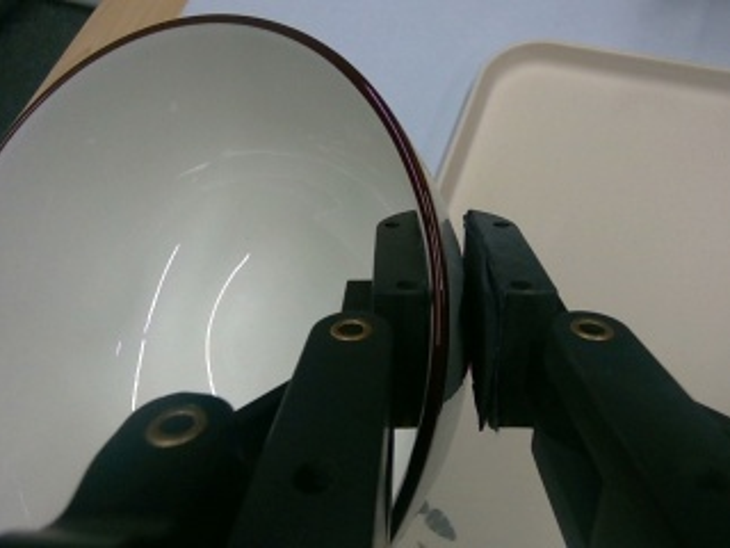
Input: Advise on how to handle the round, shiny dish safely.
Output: Keep a steady but gentle grip on its rim and move it slowly and level, since it may be breakable and its surface looks smooth.
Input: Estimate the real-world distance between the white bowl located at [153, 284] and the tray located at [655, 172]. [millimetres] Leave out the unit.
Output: 234
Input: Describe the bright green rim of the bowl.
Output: The bowl's rim isn't bright green; it is a dark reddish-brown.
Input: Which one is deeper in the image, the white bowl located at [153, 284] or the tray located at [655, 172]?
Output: tray
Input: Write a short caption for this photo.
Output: A dark robotic gripper holds the edge of a glossy white bowl beside a pale tray.
